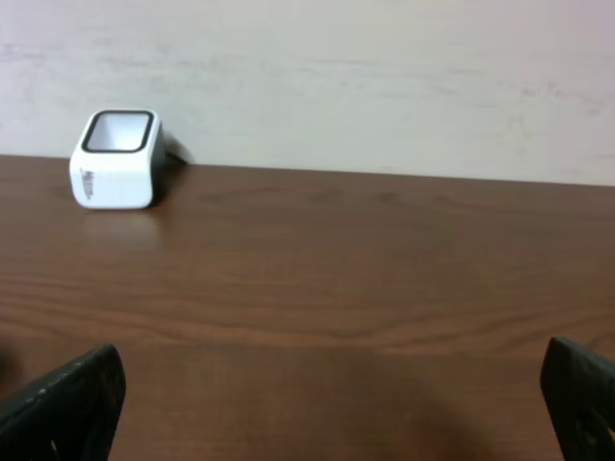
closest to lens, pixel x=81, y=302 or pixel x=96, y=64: Pixel x=81, y=302.
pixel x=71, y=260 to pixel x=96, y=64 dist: 28.9 cm.
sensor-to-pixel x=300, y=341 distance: 32.3 cm.
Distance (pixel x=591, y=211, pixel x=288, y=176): 40.4 cm.
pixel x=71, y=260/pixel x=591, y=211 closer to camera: Pixel x=71, y=260.
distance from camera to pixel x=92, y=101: 57.7 cm.
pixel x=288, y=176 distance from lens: 58.9 cm.
